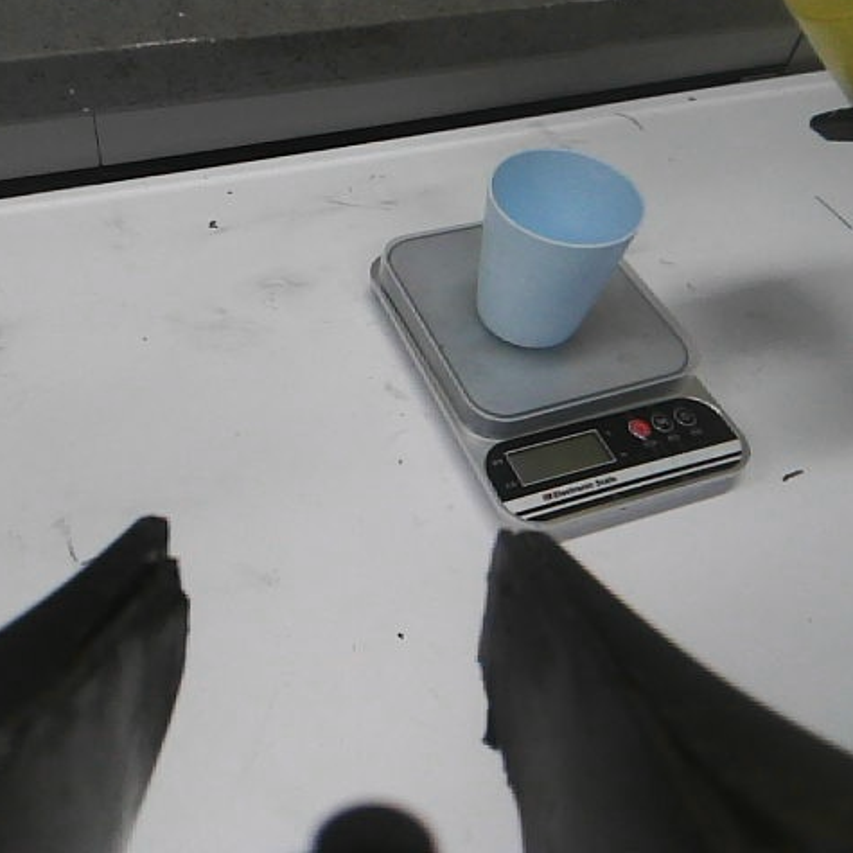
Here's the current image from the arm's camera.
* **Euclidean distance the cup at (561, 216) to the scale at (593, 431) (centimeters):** 11.3
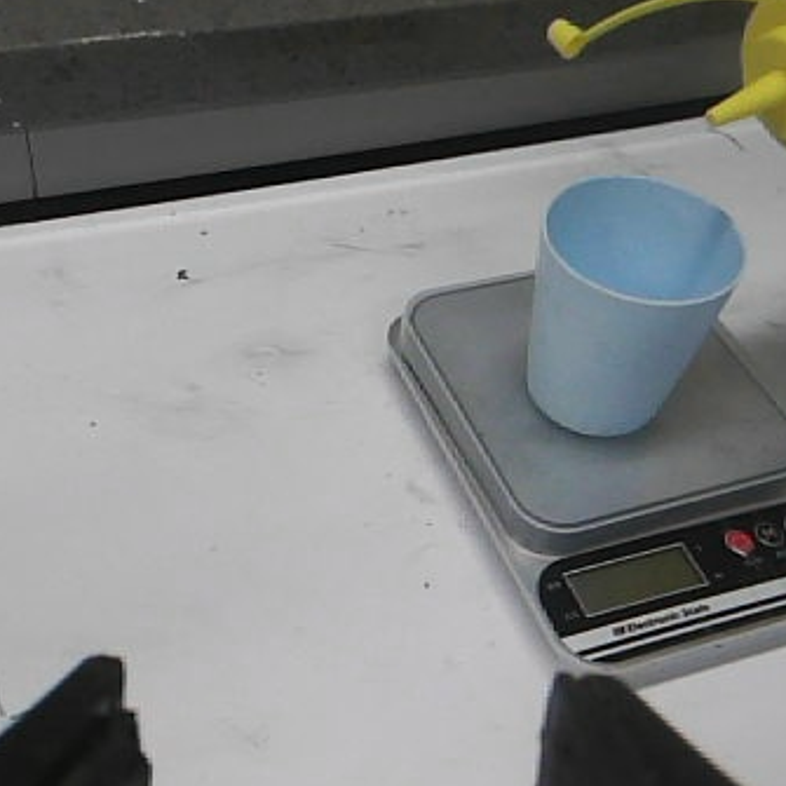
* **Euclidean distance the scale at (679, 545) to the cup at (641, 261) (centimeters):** 11.4
